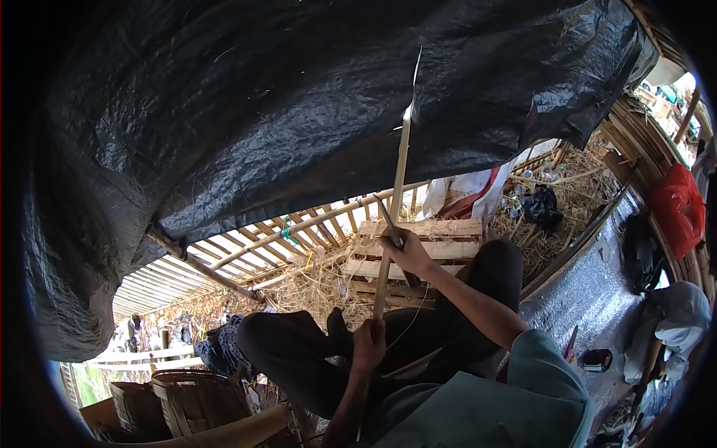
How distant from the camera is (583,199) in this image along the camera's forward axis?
1.343m

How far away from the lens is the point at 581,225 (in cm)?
124.1

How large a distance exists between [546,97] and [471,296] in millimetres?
771

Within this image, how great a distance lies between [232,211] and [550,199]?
1.878 meters

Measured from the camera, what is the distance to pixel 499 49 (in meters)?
0.409

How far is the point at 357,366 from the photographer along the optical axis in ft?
1.217

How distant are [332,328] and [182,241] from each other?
78.6cm

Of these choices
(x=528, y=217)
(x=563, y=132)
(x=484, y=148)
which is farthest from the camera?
(x=528, y=217)

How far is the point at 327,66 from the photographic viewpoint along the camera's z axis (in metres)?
0.461

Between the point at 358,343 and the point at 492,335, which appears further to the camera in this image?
the point at 358,343

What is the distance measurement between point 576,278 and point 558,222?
920mm

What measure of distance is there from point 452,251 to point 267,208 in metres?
0.795

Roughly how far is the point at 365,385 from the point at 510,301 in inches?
13.19

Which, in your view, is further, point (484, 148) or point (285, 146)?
point (484, 148)

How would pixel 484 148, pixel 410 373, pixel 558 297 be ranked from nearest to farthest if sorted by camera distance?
pixel 410 373 < pixel 558 297 < pixel 484 148

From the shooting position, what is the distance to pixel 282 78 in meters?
0.434

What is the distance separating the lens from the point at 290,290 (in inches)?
51.35

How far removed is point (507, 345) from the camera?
13.37 inches

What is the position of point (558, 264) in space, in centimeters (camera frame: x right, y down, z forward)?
(70.8, 16.3, 66.0)

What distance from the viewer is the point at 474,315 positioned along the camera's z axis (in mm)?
366

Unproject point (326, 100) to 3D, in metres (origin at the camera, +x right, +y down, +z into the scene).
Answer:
(-0.125, -0.323, 0.537)

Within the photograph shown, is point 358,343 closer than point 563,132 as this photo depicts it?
Yes

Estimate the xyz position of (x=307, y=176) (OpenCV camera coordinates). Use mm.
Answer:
(-209, -145, 698)
